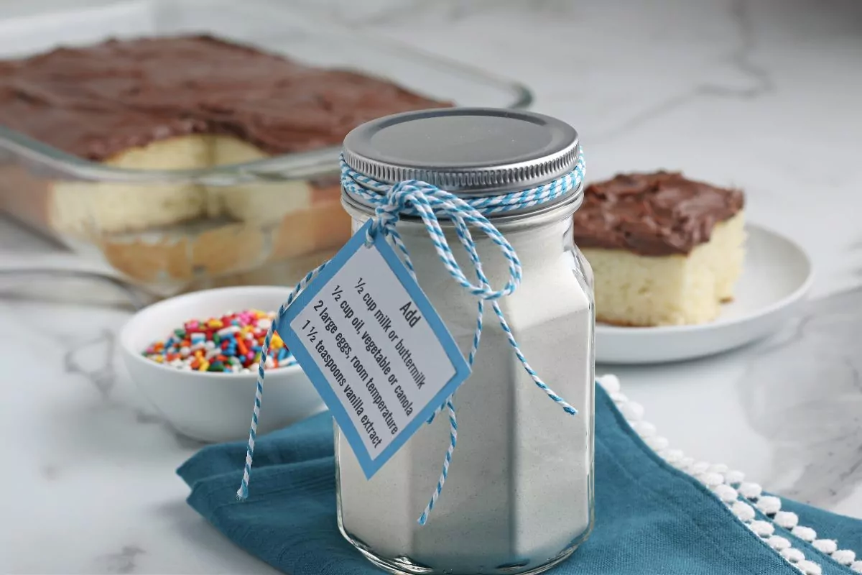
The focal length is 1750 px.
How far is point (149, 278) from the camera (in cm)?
79.3
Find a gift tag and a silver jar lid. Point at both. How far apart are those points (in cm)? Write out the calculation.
Gift tag: pixel (372, 348), depth: about 51.5 cm
Silver jar lid: pixel (465, 149), depth: about 52.2 cm
Difference across the image: about 6.5 cm
Depth difference = 52.2 - 51.5 = 0.7 cm
Total distance = sqrt(difference across the image^2 + depth difference^2) = sqrt(6.5^2 + 0.7^2) = 6.5 cm
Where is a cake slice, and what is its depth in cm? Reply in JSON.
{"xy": [660, 247], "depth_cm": 69.9}
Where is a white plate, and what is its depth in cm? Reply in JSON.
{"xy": [737, 319], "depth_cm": 69.9}
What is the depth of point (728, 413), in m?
0.674
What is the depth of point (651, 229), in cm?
70.3
